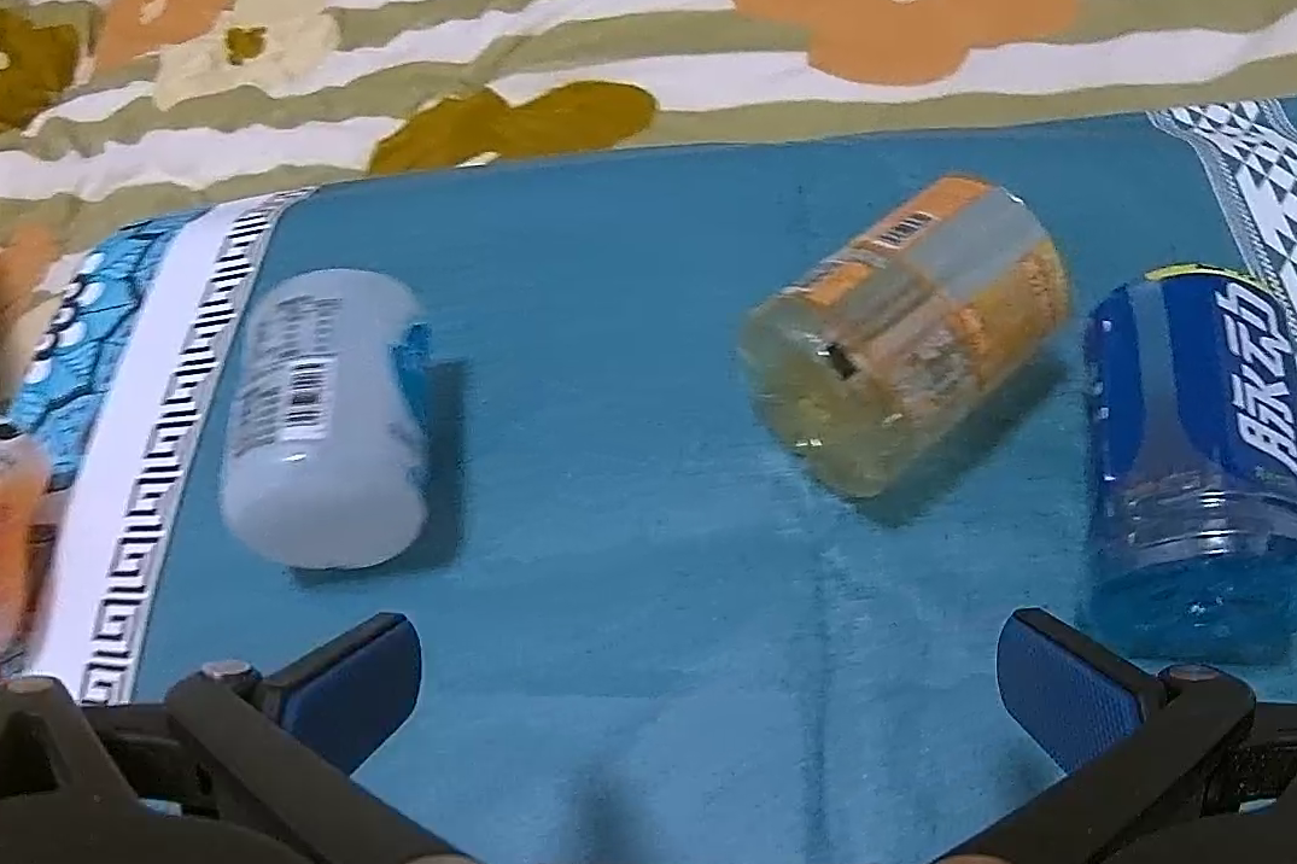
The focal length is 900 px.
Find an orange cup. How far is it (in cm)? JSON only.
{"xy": [909, 340], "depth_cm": 21.3}
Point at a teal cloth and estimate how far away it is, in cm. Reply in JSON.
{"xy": [607, 521], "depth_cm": 26.0}
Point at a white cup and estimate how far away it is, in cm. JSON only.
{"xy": [329, 413], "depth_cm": 22.4}
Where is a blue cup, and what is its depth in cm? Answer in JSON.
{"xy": [1198, 461], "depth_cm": 18.1}
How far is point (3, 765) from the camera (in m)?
0.069
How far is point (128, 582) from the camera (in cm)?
26.9
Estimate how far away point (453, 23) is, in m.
0.769
